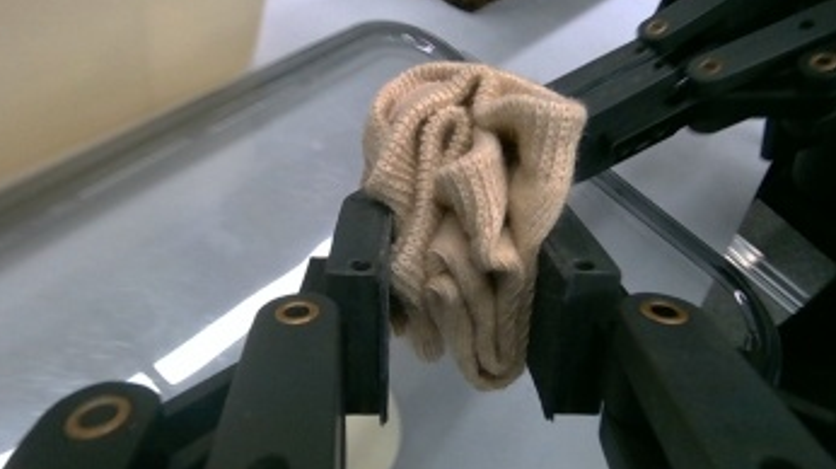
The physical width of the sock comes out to 3.0cm.
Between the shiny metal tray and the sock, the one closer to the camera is the sock.
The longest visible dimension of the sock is 5.2cm.
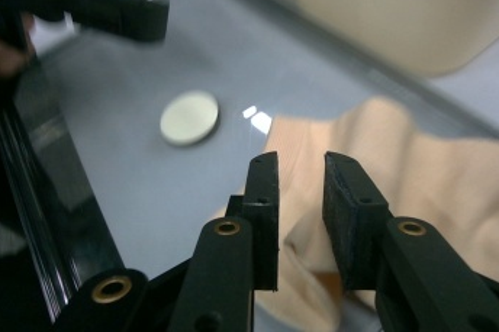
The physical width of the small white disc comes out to 3.6cm.
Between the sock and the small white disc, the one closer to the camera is the sock.
